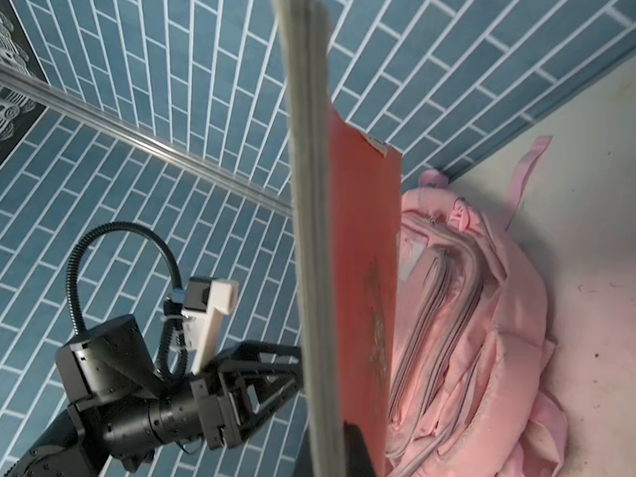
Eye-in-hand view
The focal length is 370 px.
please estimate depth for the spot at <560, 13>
Its depth is about 40.8 cm.
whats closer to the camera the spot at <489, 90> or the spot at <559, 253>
Should be the spot at <559, 253>.
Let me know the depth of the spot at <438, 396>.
About 39.7 cm from the camera.
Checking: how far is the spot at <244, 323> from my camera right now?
Maybe 88.8 cm.
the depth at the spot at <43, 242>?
79.3 cm or so.
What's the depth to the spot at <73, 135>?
I'd estimate 87.7 cm.
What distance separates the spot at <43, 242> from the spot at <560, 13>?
About 96.9 cm apart.
